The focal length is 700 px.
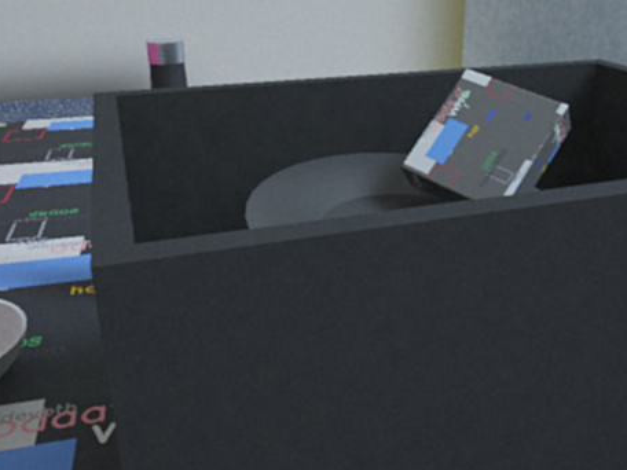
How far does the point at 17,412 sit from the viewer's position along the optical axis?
0.507 metres

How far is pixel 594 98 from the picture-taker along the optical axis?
0.528 m

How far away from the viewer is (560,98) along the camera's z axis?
52.4 centimetres

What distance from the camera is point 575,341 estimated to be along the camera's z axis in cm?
28.3

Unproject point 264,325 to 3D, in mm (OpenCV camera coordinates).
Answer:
(-16, 30, 239)

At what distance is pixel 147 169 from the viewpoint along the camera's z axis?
0.458 meters

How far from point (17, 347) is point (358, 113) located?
0.299 meters

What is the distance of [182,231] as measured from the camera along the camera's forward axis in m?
0.481

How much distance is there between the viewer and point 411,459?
282 mm

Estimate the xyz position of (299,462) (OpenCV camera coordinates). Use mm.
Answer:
(-5, 85, 266)

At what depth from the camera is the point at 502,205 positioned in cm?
25.2

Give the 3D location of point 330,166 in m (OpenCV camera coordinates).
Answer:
(0.011, -0.045, 0.454)

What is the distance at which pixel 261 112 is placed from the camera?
0.464 m
